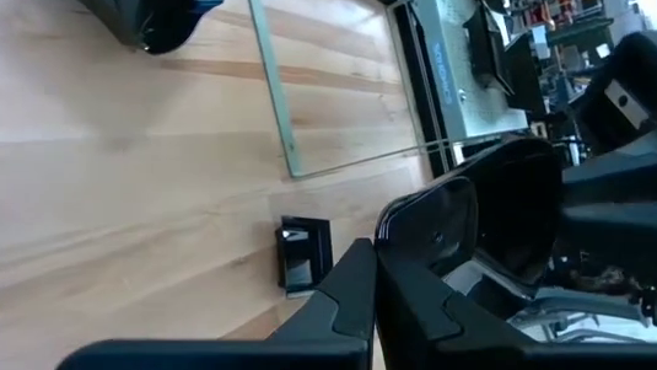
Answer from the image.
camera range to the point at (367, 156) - 470 mm.
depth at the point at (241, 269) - 285 mm.
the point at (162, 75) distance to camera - 263 mm.
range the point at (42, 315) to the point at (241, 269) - 122 mm.
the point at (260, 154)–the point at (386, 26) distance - 365 mm.
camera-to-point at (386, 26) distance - 588 mm.
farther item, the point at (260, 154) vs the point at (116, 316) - The point at (260, 154).
